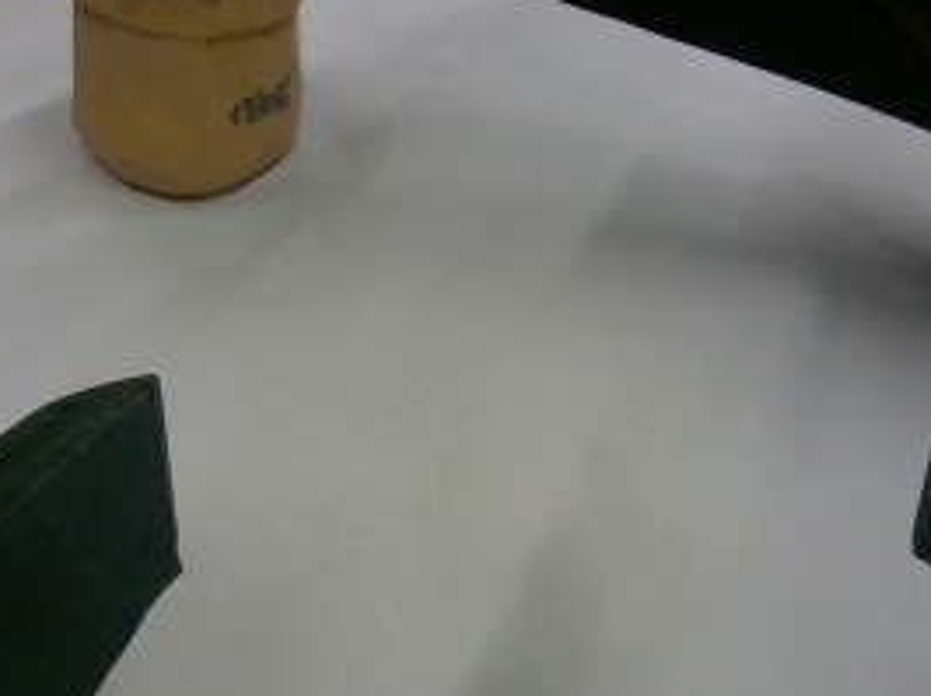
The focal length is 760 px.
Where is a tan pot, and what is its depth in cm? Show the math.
Position in the image: (187, 89)
Endpoints: (75, 78), (299, 78)
Span in the image = 299 - 75 = 224 px
True span ≈ 7.6 cm
Distance = focal length · true span / span in the image = 760 · 7.6 / 224 = 25.8 cm
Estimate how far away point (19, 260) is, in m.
0.242
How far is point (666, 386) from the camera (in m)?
0.252
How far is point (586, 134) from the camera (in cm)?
36.4
